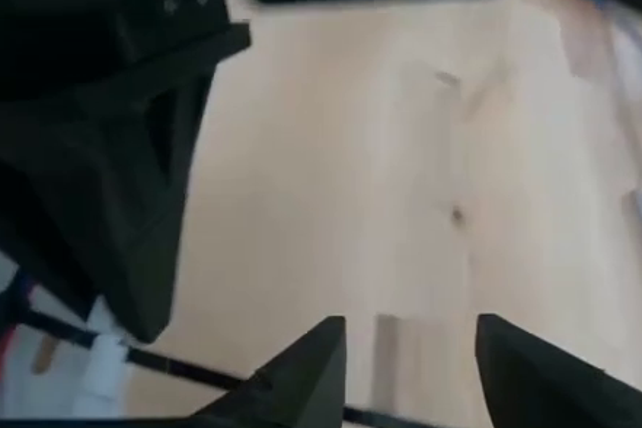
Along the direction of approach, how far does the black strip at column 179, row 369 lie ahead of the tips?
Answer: ~3.7 cm
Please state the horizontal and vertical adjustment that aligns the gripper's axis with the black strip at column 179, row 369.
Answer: 7.4 cm to the left and 3.7 cm down
